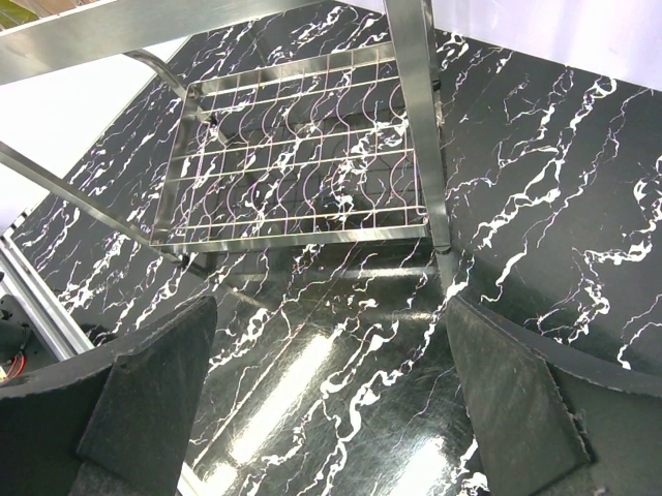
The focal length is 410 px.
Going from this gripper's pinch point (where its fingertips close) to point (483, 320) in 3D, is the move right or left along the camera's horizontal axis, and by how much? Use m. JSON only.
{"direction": "right", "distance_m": 0.043}

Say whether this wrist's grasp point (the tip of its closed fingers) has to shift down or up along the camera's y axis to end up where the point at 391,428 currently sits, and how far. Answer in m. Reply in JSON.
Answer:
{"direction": "down", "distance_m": 0.170}

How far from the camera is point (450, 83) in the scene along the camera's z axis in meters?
0.583

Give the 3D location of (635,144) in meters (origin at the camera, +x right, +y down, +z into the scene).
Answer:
(0.354, -0.127, 0.471)

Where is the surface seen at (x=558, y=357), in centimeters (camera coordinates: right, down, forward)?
(4.8, 2.3, 8.6)

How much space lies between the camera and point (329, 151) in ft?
1.971

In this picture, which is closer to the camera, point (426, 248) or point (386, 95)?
point (426, 248)

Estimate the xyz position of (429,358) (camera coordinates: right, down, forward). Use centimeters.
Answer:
(10.5, 11.7, 44.9)

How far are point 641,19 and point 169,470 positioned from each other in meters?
0.589

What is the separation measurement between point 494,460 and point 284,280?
448mm

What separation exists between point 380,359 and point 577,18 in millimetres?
466

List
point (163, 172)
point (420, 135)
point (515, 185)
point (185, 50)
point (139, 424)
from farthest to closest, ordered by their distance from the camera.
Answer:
point (185, 50) > point (163, 172) > point (515, 185) > point (420, 135) > point (139, 424)

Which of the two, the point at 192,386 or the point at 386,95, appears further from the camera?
the point at 386,95

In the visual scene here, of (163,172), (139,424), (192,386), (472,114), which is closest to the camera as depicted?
(139,424)

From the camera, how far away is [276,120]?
25.88 inches

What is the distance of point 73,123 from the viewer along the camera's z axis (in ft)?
2.669

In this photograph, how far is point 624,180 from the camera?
1.507 ft

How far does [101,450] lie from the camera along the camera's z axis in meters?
0.076

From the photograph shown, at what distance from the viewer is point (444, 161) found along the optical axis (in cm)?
53.8

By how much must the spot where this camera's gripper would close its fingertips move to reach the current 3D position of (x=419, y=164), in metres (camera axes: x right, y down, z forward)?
(0.073, -0.093, 0.191)

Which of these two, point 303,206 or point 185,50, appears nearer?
point 303,206

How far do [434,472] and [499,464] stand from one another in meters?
0.350

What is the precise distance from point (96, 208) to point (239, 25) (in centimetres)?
51.7

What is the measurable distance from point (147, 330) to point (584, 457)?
0.102 meters

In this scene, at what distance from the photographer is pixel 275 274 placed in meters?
0.547

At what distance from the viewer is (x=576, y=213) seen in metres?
0.461

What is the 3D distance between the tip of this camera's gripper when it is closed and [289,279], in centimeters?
39.4
